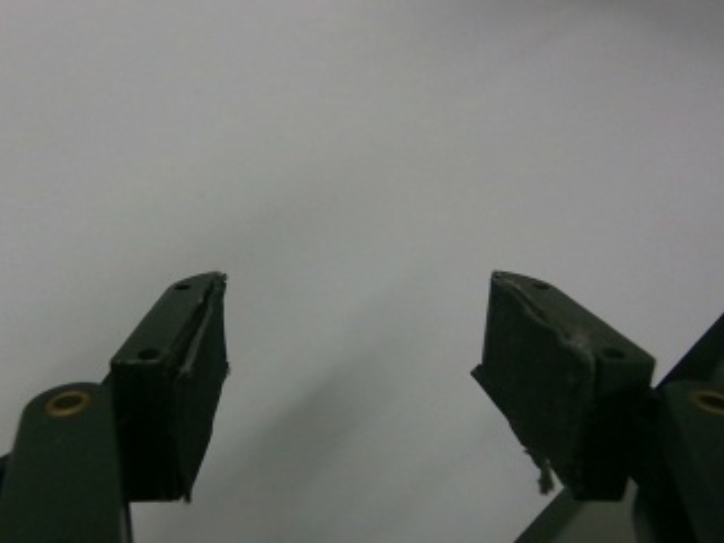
Let me know the depth of the point at (143, 41). Use centimeters. No need to be exact.
21

Distance between the point at (324, 64) and the point at (335, 480) please
Use centimeters. No need to be exact.
18

What's the spatial distance between the point at (1, 71) and the point at (143, 41)? Use centimeters. No need to be exact.
6

how far away is the point at (403, 299) from the camera in this shot
Use centimeters. No need to be exact.
19

How far is the point at (1, 71) from where the picture was taken? Use centimeters. No need to be exact.
20

